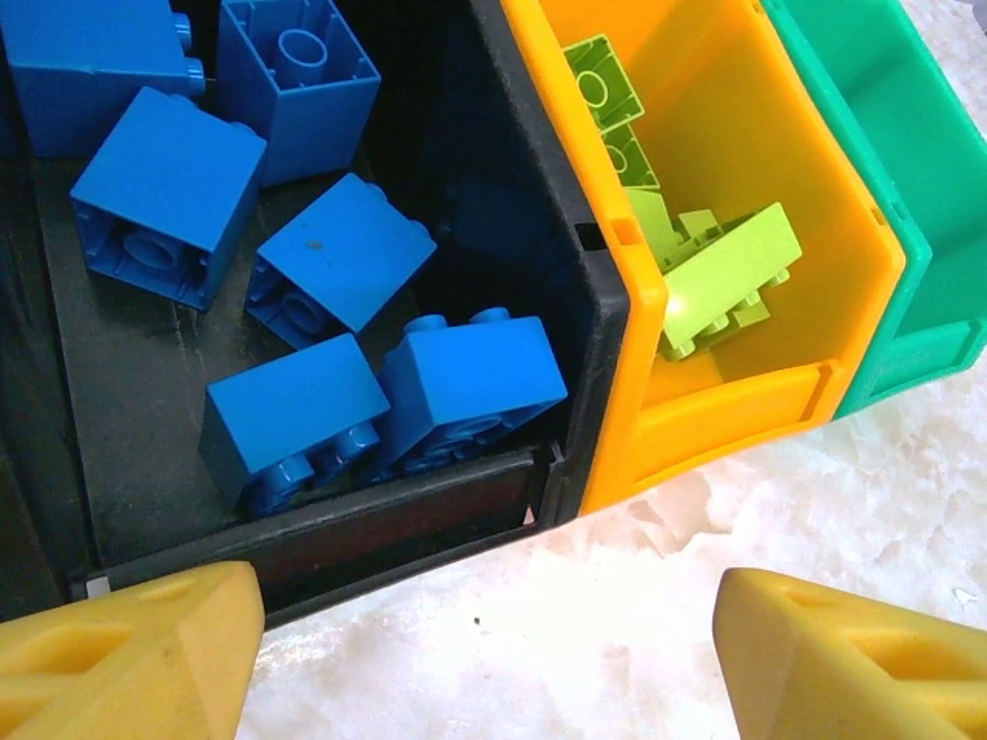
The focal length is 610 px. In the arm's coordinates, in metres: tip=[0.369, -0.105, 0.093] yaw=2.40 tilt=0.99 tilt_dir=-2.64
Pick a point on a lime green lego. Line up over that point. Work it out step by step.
Lime green lego: pixel (611, 99)
Where the gripper would land: (350, 627)
Gap right in the image ≈ 0.064 m
Gap up in the image ≈ 0.176 m
Image right, in the arm's axes = (cos(yaw), sin(yaw)) = (cos(2.40), sin(2.40)) = (-0.737, 0.675)
Image up, in the arm's axes = (-sin(yaw), cos(yaw)) = (-0.675, -0.737)
Move = gap right × image right + gap up × image up = 0.064 × (-0.737, 0.675) + 0.176 × (-0.675, -0.737) = (-0.166, -0.087) m
New position = tip + move = (0.369, -0.105) + (-0.166, -0.087) = (0.203, -0.192) m
Length of the move = √((-0.166)² + (-0.087)²) = 0.187 m
Lined up to begin with (within 0.02 m)? 0.187 ≥ 0.02, so no
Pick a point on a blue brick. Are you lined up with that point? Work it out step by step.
Blue brick: pixel (296, 77)
Where the gripper would land: (350, 627)
Gap right in the image ≈ -0.042 m
Gap up in the image ≈ 0.131 m
Image right, in the arm's axes = (cos(yaw), sin(yaw)) = (cos(2.40), sin(2.40)) = (-0.737, 0.675)
Image up, in the arm's axes = (-sin(yaw), cos(yaw)) = (-0.675, -0.737)
Move = gap right × image right + gap up × image up = -0.042 × (-0.737, 0.675) + 0.131 × (-0.675, -0.737) = (-0.057, -0.125) m
New position = tip + move = (0.369, -0.105) + (-0.057, -0.125) = (0.312, -0.230) m
Length of the move = √((-0.057)² + (-0.125)²) = 0.137 m
Lined up (within 0.02 m)? 0.137 ≥ 0.02, so no
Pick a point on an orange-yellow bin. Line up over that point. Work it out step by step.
Orange-yellow bin: pixel (734, 137)
Where the gripper would land: (350, 627)
Gap right in the image ≈ 0.109 m
Gap up in the image ≈ 0.168 m
Image right, in the arm's axes = (cos(yaw), sin(yaw)) = (cos(2.40), sin(2.40)) = (-0.737, 0.675)
Image up, in the arm's axes = (-sin(yaw), cos(yaw)) = (-0.675, -0.737)
Move = gap right × image right + gap up × image up = 0.109 × (-0.737, 0.675) + 0.168 × (-0.675, -0.737) = (-0.194, -0.050) m
New position = tip + move = (0.369, -0.105) + (-0.194, -0.050) = (0.175, -0.155) m
Length of the move = √((-0.194)² + (-0.050)²) = 0.200 m
Lined up to begin with (within 0.02 m)? 0.200 ≥ 0.02, so no
